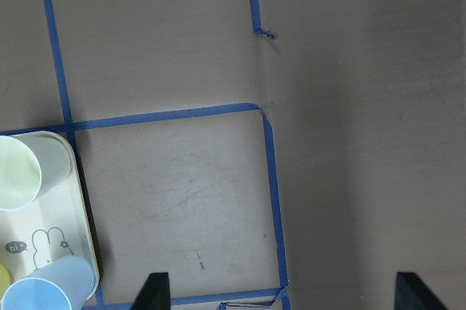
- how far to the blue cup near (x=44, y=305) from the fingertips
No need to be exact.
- It's 0.41 m.
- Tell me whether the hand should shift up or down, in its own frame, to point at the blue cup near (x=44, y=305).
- The gripper should go down.
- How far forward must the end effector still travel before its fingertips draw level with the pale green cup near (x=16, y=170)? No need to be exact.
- I'd say 0.29 m.
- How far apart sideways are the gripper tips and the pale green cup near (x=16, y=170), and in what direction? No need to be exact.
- From here, 0.31 m left.
